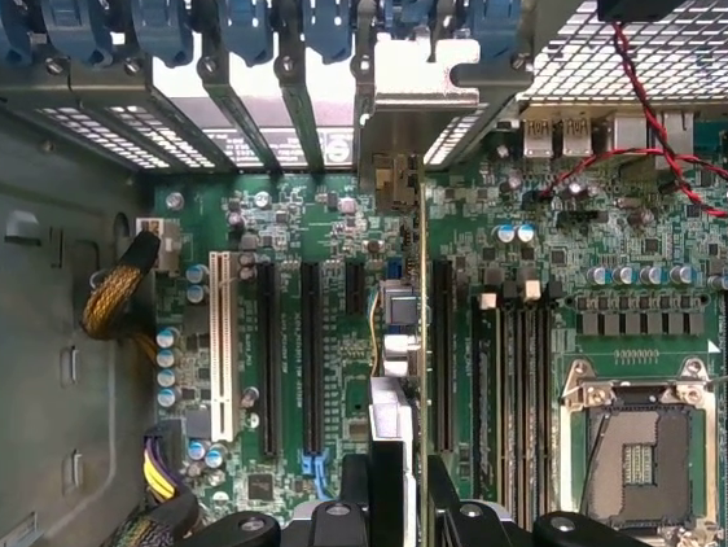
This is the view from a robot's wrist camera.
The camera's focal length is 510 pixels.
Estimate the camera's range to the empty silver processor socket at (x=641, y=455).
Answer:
245 millimeters.
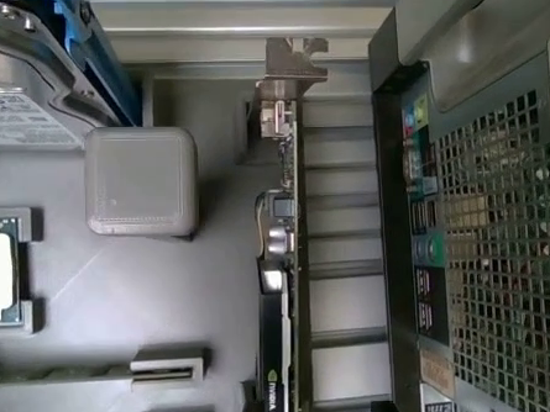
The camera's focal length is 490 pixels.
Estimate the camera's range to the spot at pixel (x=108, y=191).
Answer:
127 millimeters.
